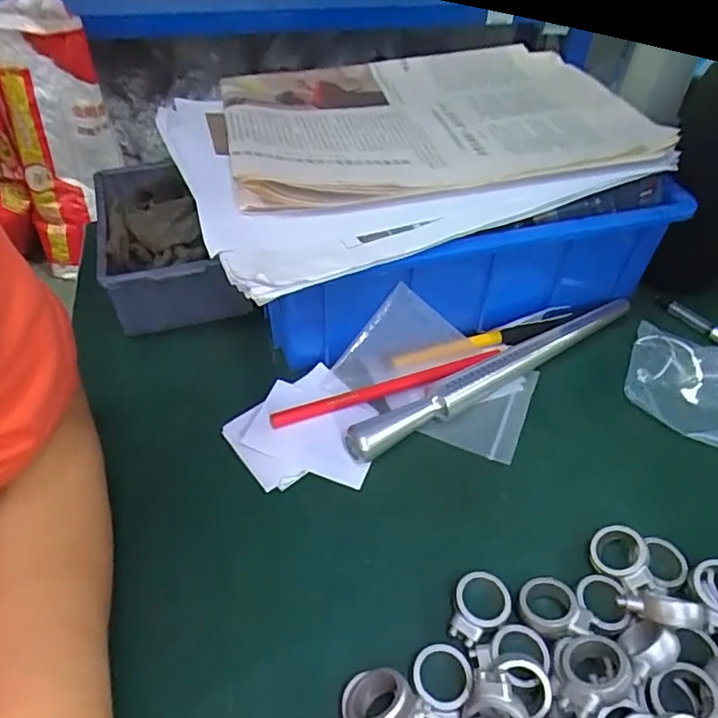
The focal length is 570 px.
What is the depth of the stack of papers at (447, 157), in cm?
42.3
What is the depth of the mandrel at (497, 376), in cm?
36.3
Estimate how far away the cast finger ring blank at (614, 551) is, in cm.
27.8
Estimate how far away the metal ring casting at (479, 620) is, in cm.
26.2
